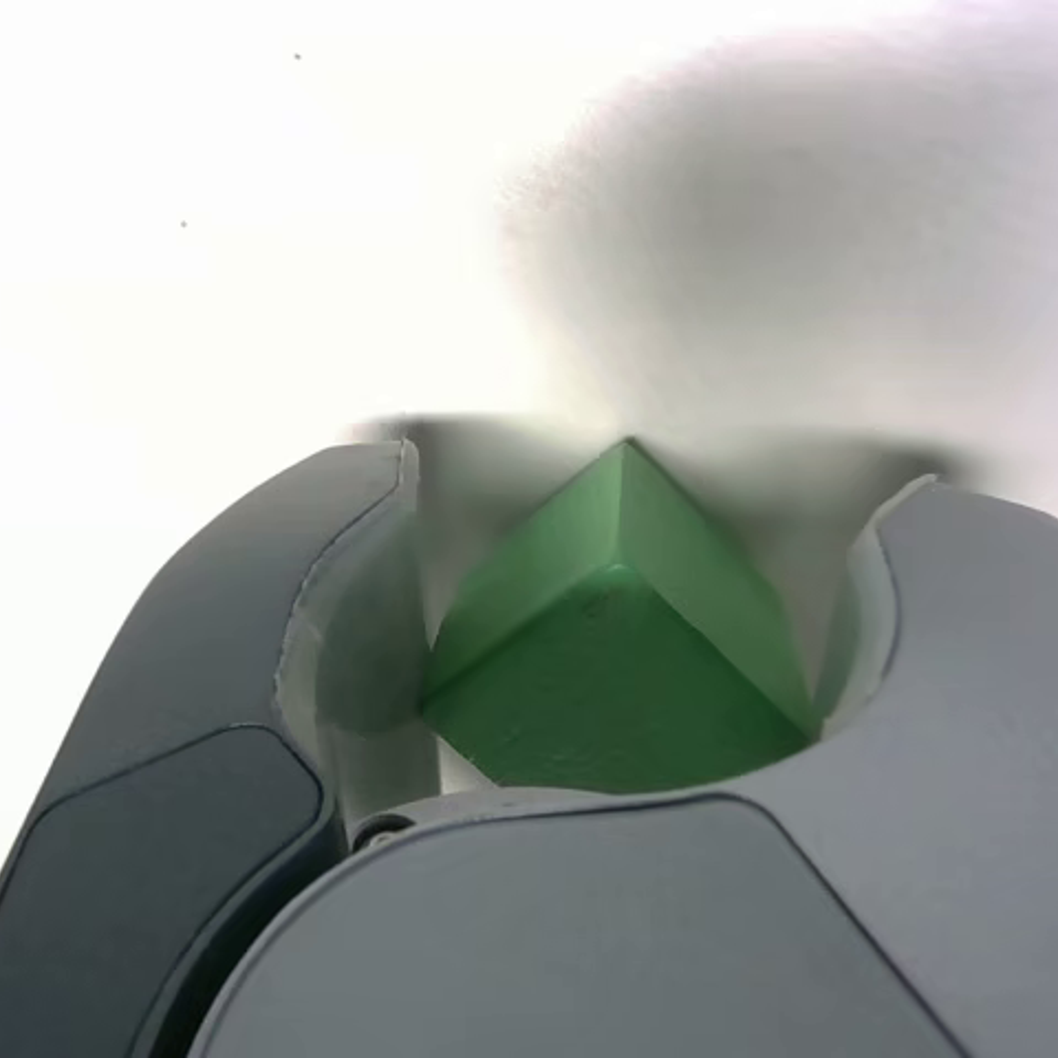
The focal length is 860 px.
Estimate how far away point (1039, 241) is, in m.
0.12
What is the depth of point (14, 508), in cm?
18.4
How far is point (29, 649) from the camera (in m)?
0.20
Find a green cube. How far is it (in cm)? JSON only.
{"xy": [611, 642], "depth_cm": 11.6}
